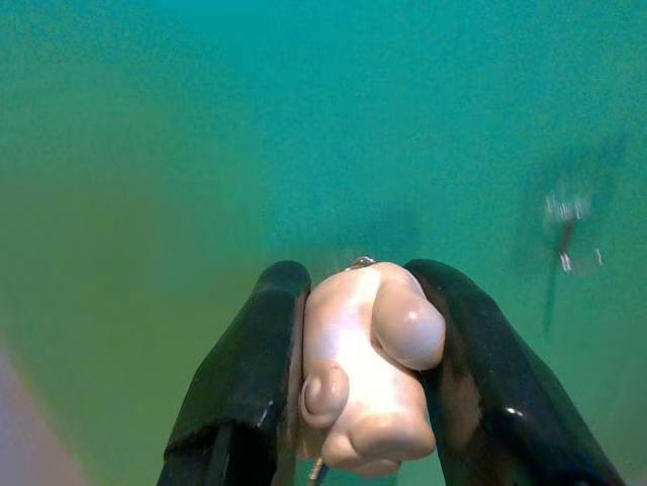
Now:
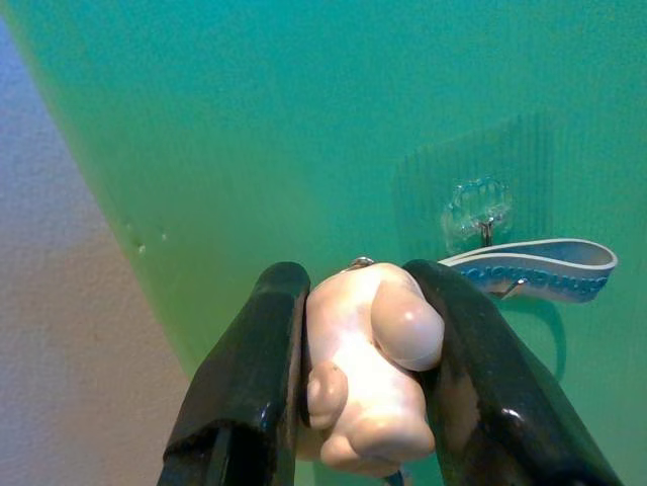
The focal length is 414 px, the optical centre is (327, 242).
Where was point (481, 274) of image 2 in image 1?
hidden
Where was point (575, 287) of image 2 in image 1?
hidden
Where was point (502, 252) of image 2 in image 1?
hidden
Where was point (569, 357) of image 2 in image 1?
hidden
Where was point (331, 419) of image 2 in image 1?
moved
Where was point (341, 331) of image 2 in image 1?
moved
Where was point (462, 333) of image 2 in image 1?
on the gripper
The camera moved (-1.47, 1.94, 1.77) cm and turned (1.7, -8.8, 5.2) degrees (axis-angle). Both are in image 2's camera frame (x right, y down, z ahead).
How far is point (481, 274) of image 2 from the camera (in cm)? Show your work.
In image 1: hidden, so can't triangulate
Depth ≈ 11.9 cm
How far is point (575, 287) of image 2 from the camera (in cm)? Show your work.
In image 1: hidden, so can't triangulate
Depth ≈ 11.9 cm
